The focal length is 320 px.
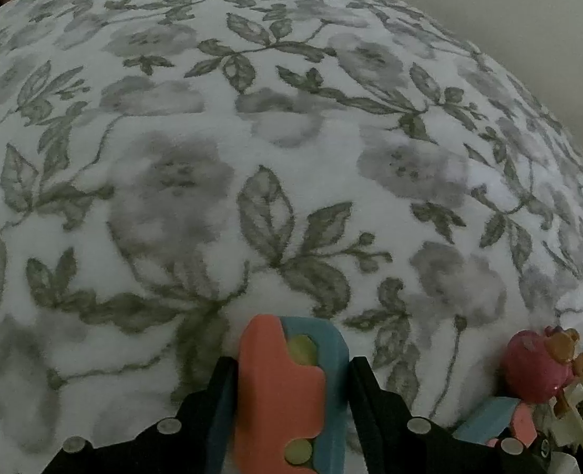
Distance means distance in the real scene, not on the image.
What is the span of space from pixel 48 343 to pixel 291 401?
0.107 meters

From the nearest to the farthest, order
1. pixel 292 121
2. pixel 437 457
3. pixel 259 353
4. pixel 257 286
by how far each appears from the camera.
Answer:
pixel 437 457
pixel 259 353
pixel 257 286
pixel 292 121

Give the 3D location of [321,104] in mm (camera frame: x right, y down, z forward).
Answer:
(19, -83, 189)

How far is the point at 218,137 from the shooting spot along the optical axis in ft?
0.514

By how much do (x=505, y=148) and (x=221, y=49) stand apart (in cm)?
23.1

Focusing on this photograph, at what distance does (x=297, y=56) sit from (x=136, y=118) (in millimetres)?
121

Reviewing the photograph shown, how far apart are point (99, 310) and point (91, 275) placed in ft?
0.053

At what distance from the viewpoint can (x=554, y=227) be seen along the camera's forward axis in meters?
0.192

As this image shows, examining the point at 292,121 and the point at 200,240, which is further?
the point at 292,121

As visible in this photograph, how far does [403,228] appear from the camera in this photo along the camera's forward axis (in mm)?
162

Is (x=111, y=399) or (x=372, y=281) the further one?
(x=372, y=281)

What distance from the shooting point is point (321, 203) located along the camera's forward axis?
0.157 meters

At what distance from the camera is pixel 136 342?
115mm

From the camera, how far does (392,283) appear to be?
0.486ft

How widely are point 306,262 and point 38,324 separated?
0.417 feet

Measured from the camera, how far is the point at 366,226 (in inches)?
6.20

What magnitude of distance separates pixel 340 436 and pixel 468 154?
20.0 centimetres

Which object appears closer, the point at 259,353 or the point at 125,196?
the point at 259,353

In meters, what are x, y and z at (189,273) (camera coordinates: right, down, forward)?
(-0.043, 0.015, 0.131)

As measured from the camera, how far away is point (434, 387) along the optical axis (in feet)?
0.430

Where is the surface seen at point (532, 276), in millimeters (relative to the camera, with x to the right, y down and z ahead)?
(159, 20, 169)

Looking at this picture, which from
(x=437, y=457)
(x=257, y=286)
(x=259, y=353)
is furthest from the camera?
(x=257, y=286)

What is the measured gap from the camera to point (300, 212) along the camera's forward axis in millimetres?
153
